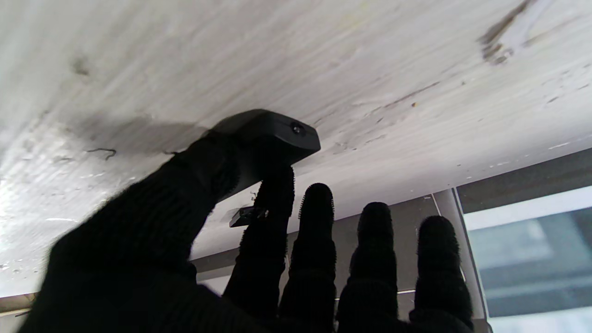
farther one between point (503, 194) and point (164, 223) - point (503, 194)
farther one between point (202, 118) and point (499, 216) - point (499, 216)
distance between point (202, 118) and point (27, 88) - 2 inches
